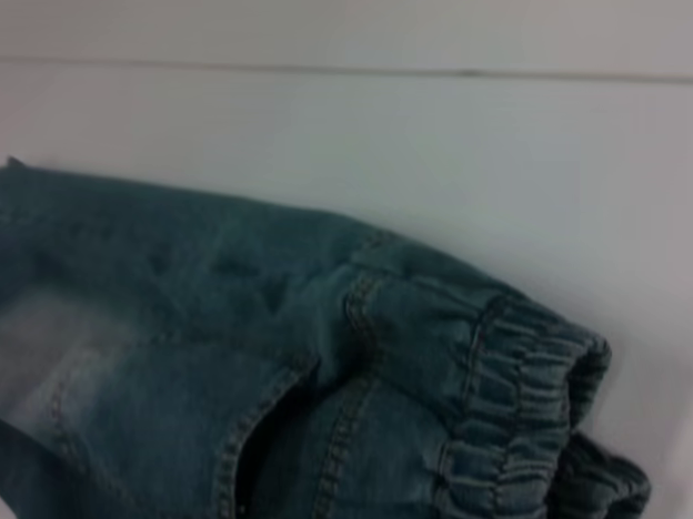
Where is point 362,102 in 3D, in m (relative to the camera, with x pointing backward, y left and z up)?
(-0.431, -0.010, 0.101)

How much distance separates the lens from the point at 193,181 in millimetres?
458

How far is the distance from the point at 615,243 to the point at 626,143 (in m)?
0.058

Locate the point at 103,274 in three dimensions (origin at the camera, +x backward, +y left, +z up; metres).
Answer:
(-0.416, 0.149, -0.009)

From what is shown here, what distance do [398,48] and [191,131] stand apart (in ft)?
0.521

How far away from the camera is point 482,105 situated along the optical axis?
15.37 inches

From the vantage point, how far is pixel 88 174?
0.510 metres

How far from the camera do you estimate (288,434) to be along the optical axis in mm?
296

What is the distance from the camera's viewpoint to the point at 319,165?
41.8 centimetres

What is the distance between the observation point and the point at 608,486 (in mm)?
257

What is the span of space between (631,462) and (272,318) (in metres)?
0.173

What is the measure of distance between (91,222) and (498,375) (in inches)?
11.80

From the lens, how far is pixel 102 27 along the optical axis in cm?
61.1

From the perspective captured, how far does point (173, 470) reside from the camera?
299 mm

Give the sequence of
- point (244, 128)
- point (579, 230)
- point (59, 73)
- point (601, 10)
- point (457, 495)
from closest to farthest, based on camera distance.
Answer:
point (457, 495) < point (579, 230) < point (601, 10) < point (244, 128) < point (59, 73)

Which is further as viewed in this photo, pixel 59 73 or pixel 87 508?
pixel 59 73

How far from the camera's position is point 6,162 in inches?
21.91

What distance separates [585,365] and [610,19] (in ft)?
0.727

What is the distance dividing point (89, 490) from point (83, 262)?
146 mm

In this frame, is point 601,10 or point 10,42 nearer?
point 601,10

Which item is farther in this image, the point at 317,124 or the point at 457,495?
the point at 317,124

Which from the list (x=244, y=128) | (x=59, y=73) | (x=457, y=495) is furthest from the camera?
(x=59, y=73)

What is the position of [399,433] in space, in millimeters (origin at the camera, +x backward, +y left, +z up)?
(-271, -21, -70)
